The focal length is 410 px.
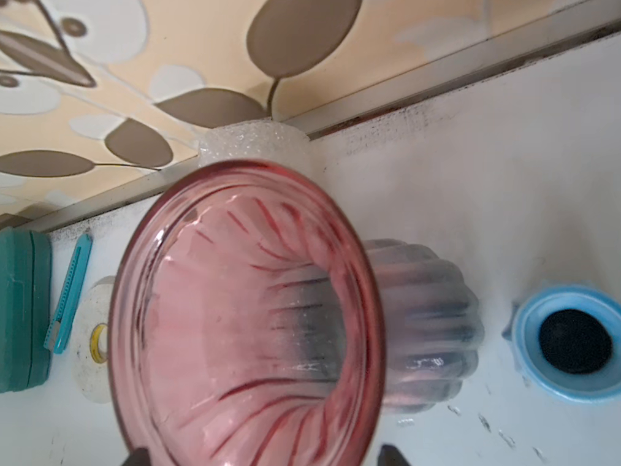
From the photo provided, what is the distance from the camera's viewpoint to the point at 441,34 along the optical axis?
0.319 m

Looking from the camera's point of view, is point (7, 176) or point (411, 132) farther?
point (7, 176)

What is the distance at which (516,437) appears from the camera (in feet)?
0.880

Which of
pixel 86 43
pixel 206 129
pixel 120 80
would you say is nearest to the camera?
pixel 86 43

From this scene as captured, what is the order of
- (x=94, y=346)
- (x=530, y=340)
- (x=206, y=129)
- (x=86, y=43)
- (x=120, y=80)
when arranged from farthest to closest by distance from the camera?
(x=94, y=346) > (x=206, y=129) > (x=120, y=80) > (x=86, y=43) > (x=530, y=340)

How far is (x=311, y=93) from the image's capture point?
0.358 metres

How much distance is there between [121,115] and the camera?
13.84 inches

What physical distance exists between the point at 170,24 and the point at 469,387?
29.7 centimetres

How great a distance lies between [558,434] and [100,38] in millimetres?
369

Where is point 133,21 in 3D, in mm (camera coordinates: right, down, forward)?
(-117, -129, 257)

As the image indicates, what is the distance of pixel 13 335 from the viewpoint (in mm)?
454

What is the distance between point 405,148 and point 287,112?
0.114 meters

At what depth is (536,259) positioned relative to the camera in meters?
0.280

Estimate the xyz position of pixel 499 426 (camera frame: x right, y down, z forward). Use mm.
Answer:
(114, 112, 273)

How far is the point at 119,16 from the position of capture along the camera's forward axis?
0.252 metres

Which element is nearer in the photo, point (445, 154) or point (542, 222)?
point (542, 222)

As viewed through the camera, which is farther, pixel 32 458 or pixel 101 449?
pixel 32 458

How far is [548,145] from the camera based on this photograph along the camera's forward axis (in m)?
0.289

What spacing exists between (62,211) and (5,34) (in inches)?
12.48

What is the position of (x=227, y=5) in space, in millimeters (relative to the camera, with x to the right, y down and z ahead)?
(-55, -135, 259)

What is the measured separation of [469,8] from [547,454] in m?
0.267

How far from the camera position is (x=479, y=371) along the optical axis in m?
0.283

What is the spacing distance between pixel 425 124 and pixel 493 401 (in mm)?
184
